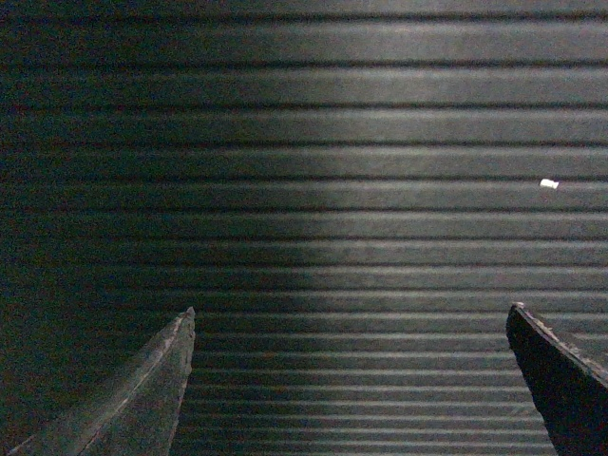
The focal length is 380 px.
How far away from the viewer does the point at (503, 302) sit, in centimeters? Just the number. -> 31.5
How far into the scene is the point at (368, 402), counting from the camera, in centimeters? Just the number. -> 37.7
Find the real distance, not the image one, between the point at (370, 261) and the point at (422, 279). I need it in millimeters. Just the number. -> 45
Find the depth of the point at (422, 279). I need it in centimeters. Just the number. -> 30.6
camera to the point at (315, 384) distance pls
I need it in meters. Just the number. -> 0.364
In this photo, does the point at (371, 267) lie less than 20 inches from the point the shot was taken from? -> yes
